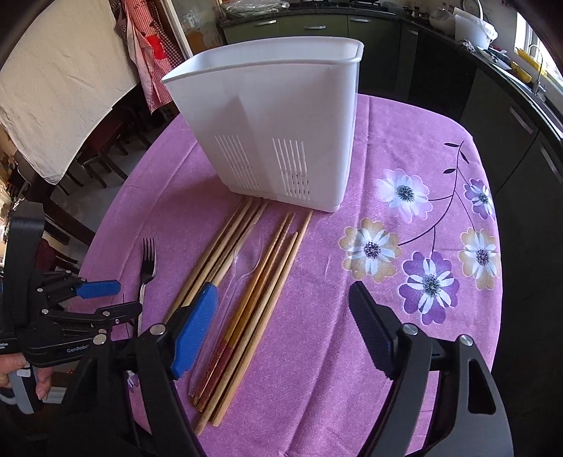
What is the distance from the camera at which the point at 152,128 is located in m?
1.805

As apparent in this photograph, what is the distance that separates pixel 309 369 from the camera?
0.520 feet

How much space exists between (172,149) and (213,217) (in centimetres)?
19.2

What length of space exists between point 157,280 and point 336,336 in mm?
203

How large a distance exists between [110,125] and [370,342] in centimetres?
196.3

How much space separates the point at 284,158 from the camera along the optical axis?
0.544ft

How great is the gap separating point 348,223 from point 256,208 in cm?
10.1

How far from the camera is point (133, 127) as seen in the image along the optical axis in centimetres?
142.5

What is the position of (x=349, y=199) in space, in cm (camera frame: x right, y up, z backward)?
(7.6, 3.6, -22.6)

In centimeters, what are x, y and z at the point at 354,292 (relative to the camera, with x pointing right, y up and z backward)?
(3.8, -3.1, -10.4)

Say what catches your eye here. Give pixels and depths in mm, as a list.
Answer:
- pink cloth [316,316]: 179 mm

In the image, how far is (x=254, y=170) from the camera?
195mm

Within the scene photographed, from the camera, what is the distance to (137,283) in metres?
0.224

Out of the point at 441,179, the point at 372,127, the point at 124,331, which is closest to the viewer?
the point at 124,331

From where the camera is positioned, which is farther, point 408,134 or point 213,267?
point 408,134

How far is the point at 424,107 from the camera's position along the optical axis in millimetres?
959

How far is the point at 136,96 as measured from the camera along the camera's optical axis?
1.425m

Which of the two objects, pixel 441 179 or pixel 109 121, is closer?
pixel 441 179
